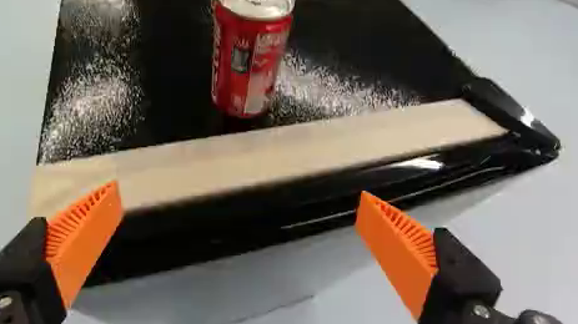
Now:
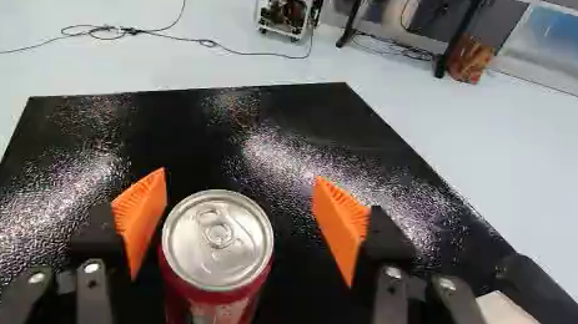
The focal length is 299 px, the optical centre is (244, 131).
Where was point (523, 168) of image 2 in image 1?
[525, 81]
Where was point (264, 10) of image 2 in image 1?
out of view
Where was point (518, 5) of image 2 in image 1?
out of view
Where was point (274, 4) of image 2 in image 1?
out of view
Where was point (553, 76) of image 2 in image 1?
out of view
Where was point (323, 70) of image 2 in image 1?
out of view
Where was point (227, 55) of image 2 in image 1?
out of view
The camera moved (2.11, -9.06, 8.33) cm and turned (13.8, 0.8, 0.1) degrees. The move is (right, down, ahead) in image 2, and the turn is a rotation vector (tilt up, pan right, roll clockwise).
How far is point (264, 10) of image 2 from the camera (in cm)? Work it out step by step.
In image 1: out of view, so can't triangulate
Depth ≈ 283.4 cm
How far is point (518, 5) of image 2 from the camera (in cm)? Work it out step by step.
In image 1: out of view, so can't triangulate
Depth ≈ 254.4 cm
